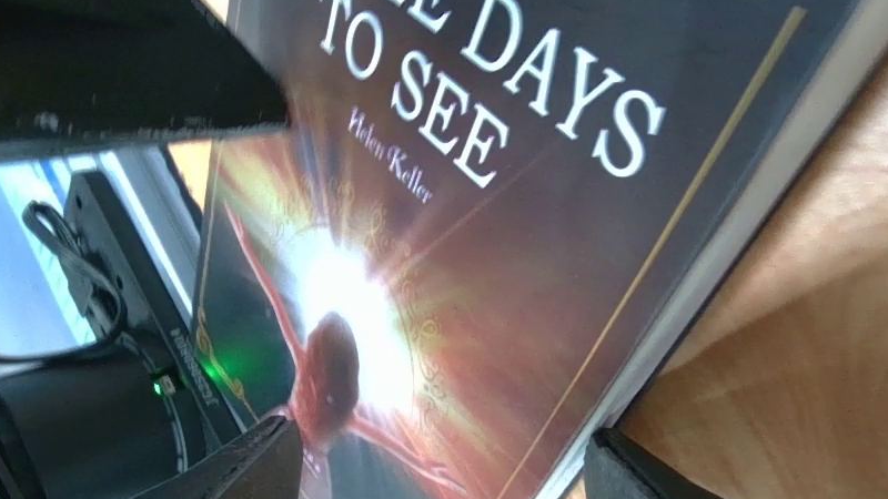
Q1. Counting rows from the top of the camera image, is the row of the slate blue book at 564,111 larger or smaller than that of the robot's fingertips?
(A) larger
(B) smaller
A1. (B) smaller

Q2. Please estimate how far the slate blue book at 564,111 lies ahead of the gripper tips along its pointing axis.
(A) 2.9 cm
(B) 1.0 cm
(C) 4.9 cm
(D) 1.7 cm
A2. (A) 2.9 cm

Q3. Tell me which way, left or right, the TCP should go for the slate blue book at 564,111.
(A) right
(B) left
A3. (A) right

